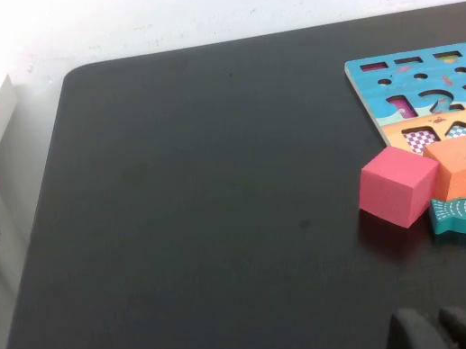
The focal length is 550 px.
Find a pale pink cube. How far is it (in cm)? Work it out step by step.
Position in the image: (397, 179)
Edges: (361, 174), (431, 197)
Size in pixels = √((431 - 361)² + (197 - 174)²) = 74 px
Actual size ≈ 4.8 cm
Distance = focal length × actual size / size in pixels = 550 × 4.8 / 74 = 35.7 cm
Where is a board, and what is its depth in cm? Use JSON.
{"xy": [430, 95], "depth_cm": 47.8}
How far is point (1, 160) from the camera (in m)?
0.698
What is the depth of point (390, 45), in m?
0.573
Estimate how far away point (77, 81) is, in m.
0.596
